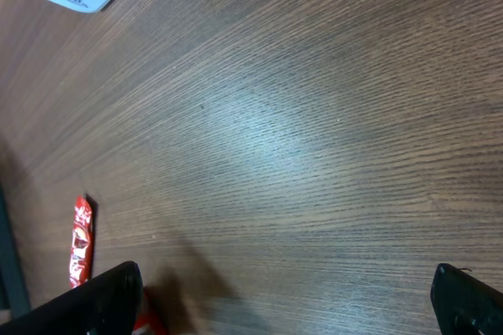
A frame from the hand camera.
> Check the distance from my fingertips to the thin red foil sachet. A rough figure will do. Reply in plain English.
I estimate 405mm.
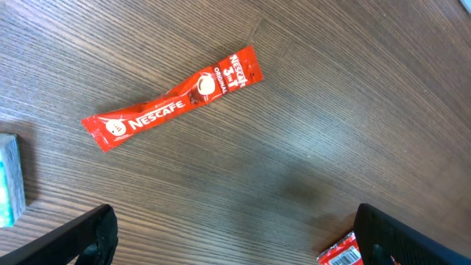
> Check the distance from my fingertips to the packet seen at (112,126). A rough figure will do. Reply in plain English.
I estimate 145mm.
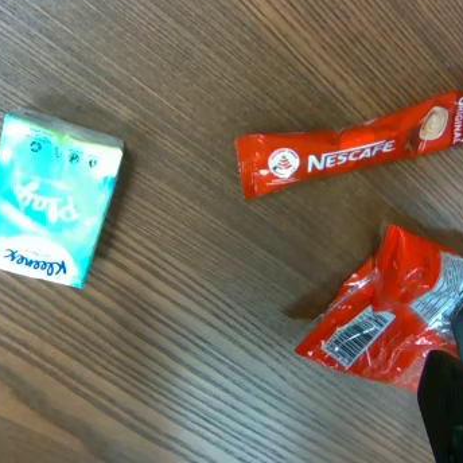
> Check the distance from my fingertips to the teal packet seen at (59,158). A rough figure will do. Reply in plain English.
I estimate 125mm.
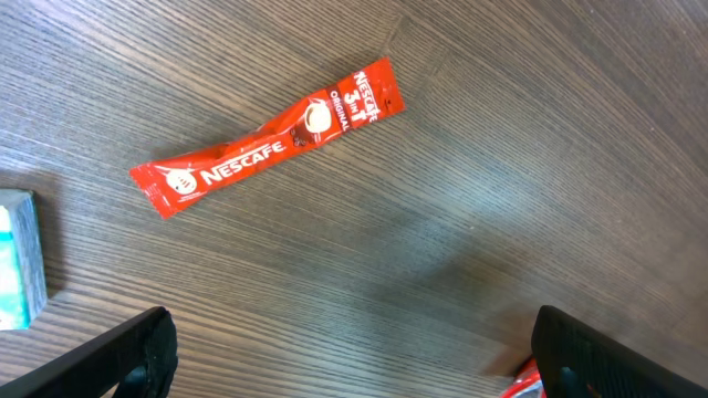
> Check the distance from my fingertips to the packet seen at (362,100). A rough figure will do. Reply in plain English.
I estimate 144mm.
